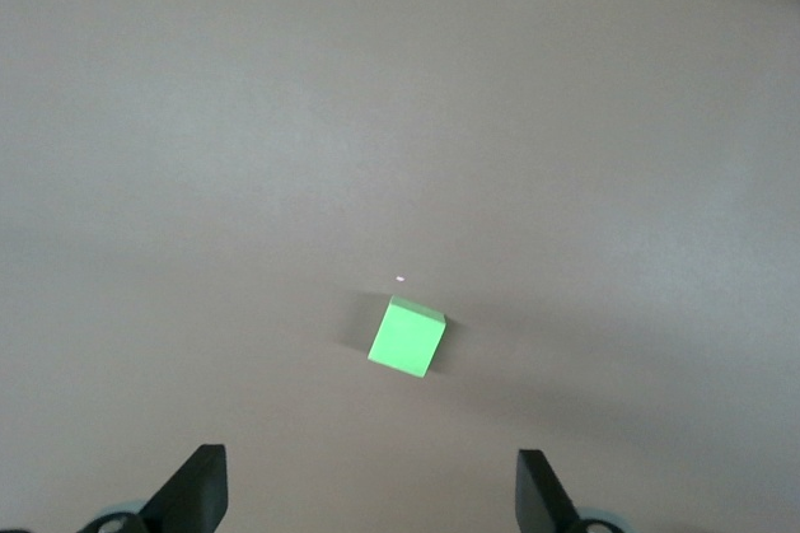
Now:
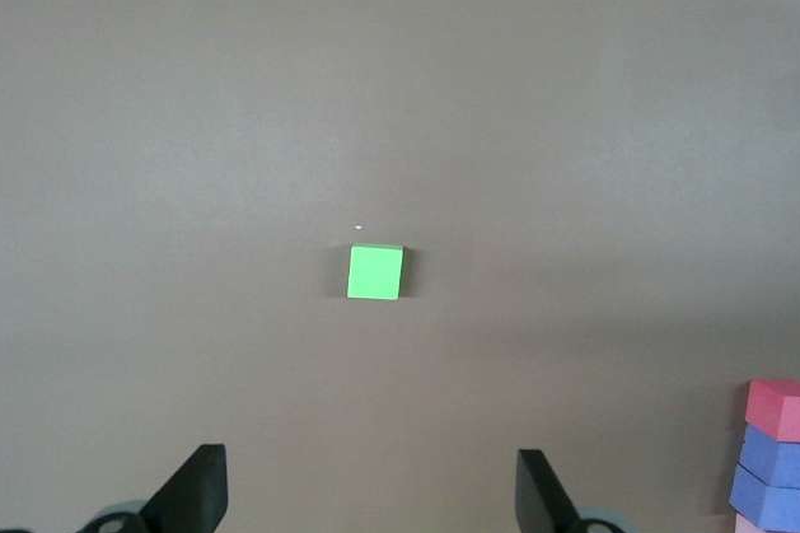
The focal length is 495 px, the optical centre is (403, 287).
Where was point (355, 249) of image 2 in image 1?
[392, 308]
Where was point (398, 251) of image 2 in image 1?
[439, 324]
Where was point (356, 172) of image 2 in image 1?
[416, 217]
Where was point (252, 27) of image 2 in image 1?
[348, 24]
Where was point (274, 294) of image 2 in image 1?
[283, 324]
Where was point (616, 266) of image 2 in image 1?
[672, 403]
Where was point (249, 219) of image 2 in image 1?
[281, 234]
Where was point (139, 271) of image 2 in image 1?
[139, 255]
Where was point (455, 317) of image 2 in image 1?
[479, 408]
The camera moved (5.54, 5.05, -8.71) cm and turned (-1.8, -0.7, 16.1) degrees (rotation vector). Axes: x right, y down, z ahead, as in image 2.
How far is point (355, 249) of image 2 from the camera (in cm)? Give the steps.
Same point in image 1: (392, 308)
Lens distortion: small
Without the rotation = (392, 308) rotated by (1.8, 0.7, -16.1) degrees = (402, 294)
Parallax in x = 402 - 355 = 47 px
Pixels from centre = 402 - 403 = -1 px
Depth = (focal length · move right - pixels from centre · move ahead) / parallax = (495 · 5.54 - (-1) · (-8.71)) / 47 = (2742.3 - 8.71) / 47 = 2733.59 / 47 = 58.2 cm
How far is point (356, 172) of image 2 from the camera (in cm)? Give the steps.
Same point in image 1: (416, 217)
Lens distortion: small
Without the rotation = (416, 217) rotated by (1.8, 0.7, -16.1) degrees = (400, 200)
Parallax in x = 400 - 356 = 44 px
Pixels from centre = 400 - 403 = -3 px
Depth = (focal length · move right - pixels from centre · move ahead) / parallax = (495 · 5.54 - (-3) · (-8.71)) / 44 = (2742.3 - 26.13) / 44 = 2716.17 / 44 = 61.7 cm
